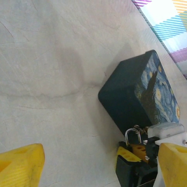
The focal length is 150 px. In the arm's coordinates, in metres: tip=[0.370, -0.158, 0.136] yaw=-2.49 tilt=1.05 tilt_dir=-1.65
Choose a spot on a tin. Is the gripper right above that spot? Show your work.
Tin: at (133, 98)
Where the gripper would land: (20, 143)
Offset right in the image ≈ 0.118 m
Offset up in the image ≈ 0.059 m
Image right, in the arm's axes = (cos(yaw), sin(yaw)) = (cos(-2.49), sin(-2.49)) = (-0.795, -0.606)
Image up, in the arm's axes = (-sin(yaw), cos(yaw)) = (0.606, -0.795)
Move = offset right * image right + offset up * image up = 0.118 * (-0.795, -0.606) + 0.059 * (0.606, -0.795) = (-0.058, -0.118) m
Goal = tip + move = (0.370, -0.158) + (-0.058, -0.118) = (0.312, -0.276) m
Distance to move = sqrt((-0.058)^2 + (-0.118)^2) = 0.131 m
Lined up (within 0.02 m)? 0.131 >= 0.02, so no
